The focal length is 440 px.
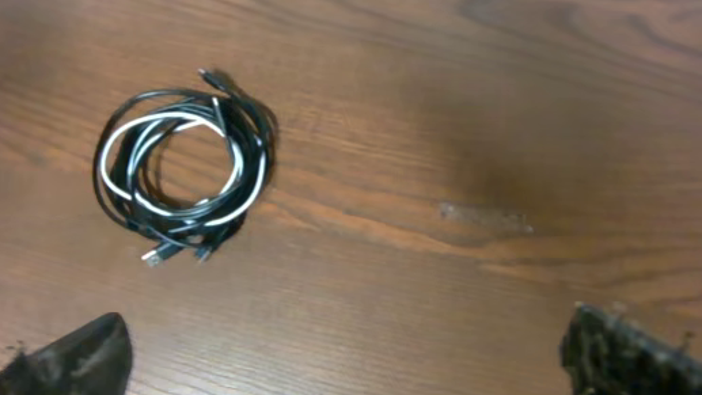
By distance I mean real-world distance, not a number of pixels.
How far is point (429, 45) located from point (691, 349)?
1.136ft

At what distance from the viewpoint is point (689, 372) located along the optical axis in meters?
0.068

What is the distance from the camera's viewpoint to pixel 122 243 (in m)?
0.387

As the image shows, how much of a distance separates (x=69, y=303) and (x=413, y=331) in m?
0.296

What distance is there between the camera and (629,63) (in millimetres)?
433

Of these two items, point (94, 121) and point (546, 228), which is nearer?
point (546, 228)

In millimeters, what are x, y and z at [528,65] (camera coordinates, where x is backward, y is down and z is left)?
(-433, -129, -173)

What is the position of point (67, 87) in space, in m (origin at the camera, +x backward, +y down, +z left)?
(-0.431, -0.111, 0.285)

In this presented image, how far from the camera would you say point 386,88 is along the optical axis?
0.427 metres

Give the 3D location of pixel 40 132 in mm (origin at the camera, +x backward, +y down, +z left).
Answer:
(-417, -64, 303)

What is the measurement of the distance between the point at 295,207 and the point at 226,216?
0.200 ft

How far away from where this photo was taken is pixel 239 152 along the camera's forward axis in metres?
0.397

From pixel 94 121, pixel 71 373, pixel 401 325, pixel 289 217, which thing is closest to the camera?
pixel 71 373

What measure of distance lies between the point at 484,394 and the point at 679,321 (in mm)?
173

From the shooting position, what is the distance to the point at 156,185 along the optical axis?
1.317ft

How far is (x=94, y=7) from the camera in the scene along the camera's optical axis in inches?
17.99

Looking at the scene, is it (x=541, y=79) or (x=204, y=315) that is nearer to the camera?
(x=204, y=315)

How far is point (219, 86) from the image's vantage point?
1.349 ft

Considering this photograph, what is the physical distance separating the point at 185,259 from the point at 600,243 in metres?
0.361

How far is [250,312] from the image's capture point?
370 millimetres

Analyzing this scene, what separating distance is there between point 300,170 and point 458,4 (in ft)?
0.781

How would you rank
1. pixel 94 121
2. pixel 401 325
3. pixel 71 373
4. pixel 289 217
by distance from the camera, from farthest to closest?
pixel 94 121, pixel 289 217, pixel 401 325, pixel 71 373
